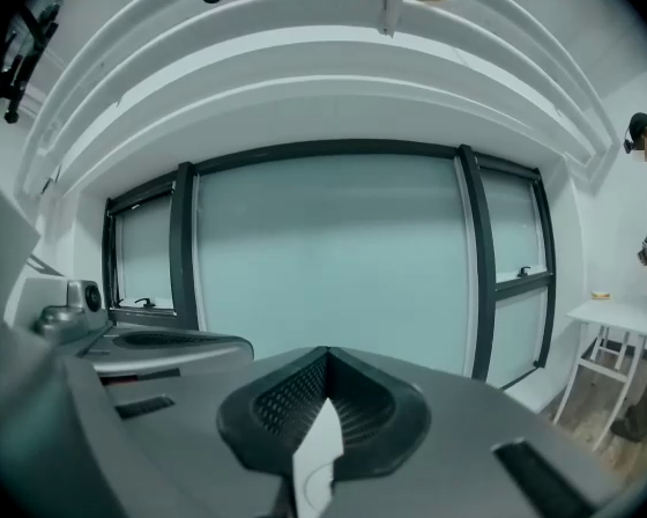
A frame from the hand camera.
depth at the surface at (337, 281)	85 centimeters
which farther the surface at (290, 103) vs the surface at (307, 267)	the surface at (307, 267)
viewer distance to the surface at (363, 294)	85 centimeters
the surface at (175, 200) range from camera	78 centimeters
the surface at (290, 103) to the surface at (175, 200) straight line	78 centimeters
estimated depth of the surface at (183, 288)	76 centimeters
